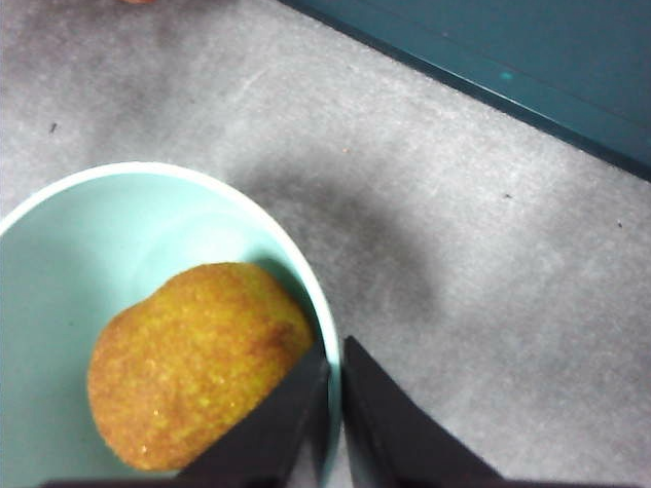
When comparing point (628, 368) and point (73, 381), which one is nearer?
point (628, 368)

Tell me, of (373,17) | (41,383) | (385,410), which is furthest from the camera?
(373,17)

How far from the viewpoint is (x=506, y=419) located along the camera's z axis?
145mm

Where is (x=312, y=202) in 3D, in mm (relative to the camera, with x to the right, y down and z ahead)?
(-5, -15, 173)

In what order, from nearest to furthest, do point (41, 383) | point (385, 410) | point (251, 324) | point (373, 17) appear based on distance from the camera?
1. point (385, 410)
2. point (251, 324)
3. point (41, 383)
4. point (373, 17)

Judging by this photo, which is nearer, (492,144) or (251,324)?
(251,324)

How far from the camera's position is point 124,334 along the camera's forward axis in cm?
13.2

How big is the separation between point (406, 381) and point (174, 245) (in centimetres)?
9.1

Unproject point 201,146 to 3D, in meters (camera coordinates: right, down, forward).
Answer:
(-0.051, -0.040, 0.190)

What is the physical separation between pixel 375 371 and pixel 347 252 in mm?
71

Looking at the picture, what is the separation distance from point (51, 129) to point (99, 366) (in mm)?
132

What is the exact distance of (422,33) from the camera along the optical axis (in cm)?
16.5

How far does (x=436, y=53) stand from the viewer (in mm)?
162

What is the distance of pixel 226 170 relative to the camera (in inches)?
7.30

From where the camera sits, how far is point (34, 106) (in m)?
0.218

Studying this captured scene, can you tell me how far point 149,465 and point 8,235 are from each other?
0.075 m

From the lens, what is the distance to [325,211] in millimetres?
171

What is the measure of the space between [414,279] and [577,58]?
0.295 feet

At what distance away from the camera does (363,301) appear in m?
0.163

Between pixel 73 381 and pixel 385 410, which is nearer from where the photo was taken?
pixel 385 410

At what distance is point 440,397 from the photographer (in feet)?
0.496

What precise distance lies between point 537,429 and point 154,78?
0.198 m

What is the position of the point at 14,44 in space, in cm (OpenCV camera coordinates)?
(-15.1, -9.7, 22.8)
